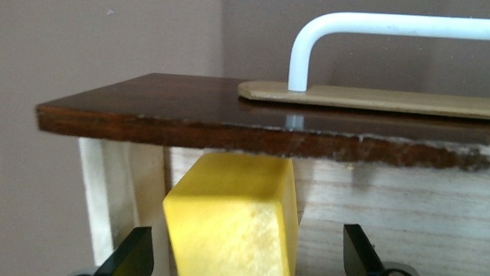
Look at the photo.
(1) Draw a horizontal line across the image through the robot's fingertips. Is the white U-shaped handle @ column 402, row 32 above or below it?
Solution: above
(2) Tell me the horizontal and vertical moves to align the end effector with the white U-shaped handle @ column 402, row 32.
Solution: 5.8 centimetres to the right / 9.4 centimetres up
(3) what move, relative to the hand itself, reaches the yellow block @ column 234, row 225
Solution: 0.4 centimetres to the left / 2.0 centimetres up / 3.5 centimetres back
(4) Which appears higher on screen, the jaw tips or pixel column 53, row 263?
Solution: the jaw tips
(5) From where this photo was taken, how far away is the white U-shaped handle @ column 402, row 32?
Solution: 11.7 centimetres
